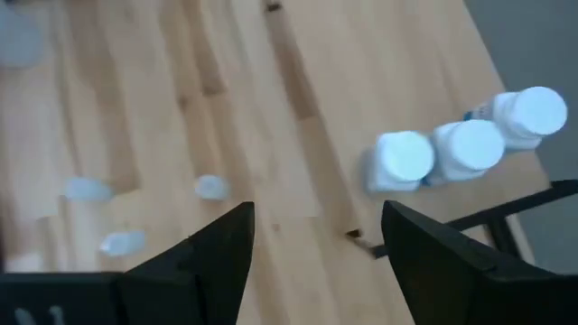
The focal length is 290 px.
**If someone blew on the small bottle located at (400,158) from the side facing away from the middle of the photo, which way would it drift in the image, right or left?**
Left

**Of the gripper's left or right sides in the wrist camera view, which one has the small bottle located at (400,158)?**
Right

**Turning the picture 90 degrees clockwise into portrait, which half would hold the round white cap located at (538,111), the bottom or top?**
Bottom

